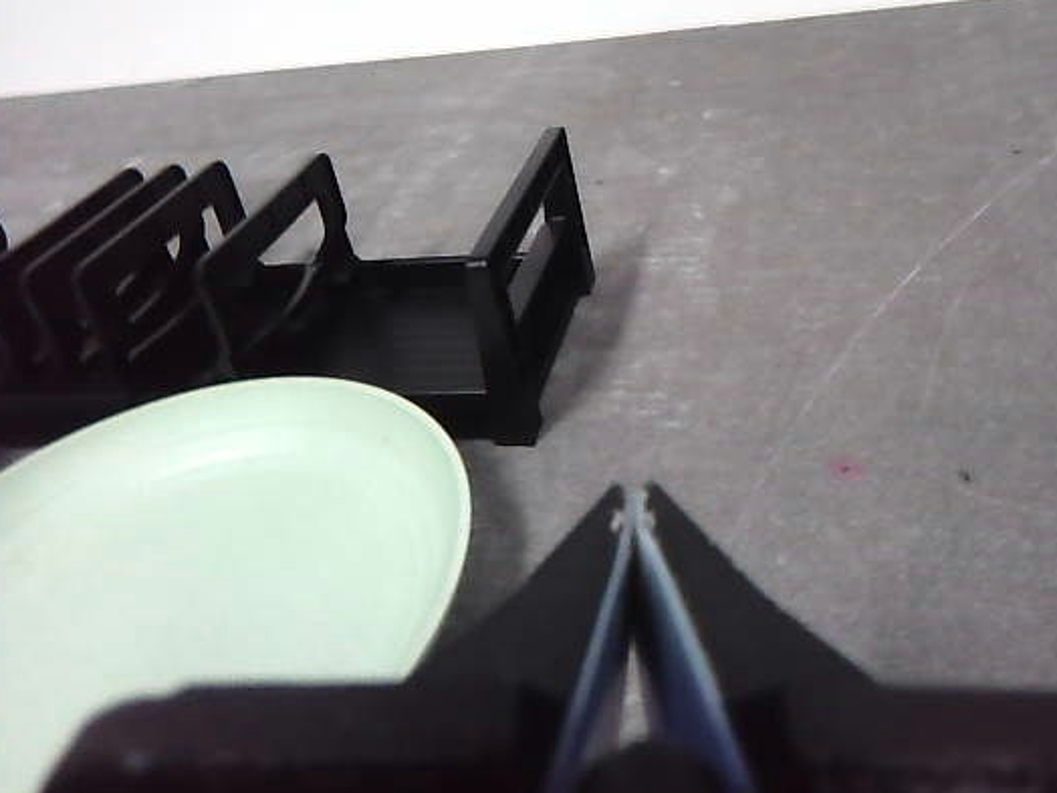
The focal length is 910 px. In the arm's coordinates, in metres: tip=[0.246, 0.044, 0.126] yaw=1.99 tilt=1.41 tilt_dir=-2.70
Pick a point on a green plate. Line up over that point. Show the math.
Green plate: pixel (198, 555)
Spot straight below the gripper: below the picture
Offset right in the picture ≈ -0.164 m
Offset up in the picture ≈ 0.131 m
Picture right, in the arm's axes = (cos(yaw), sin(yaw)) = (cos(1.99), sin(1.99)) = (-0.407, 0.913)
Picture up, in the arm's axes = (-sin(yaw), cos(yaw)) = (-0.913, -0.407)
Move = offset right * picture right + offset up * picture up = -0.164 * (-0.407, 0.913) + 0.131 * (-0.913, -0.407) = (-0.053, -0.203) m
Goal = tip + move = (0.246, 0.044) + (-0.053, -0.203) = (0.193, -0.159) m
Length of the move = sqrt((-0.053)^2 + (-0.203)^2) = 0.210 m
Already lined up (within 0.02 m)? 0.210 >= 0.02, so no
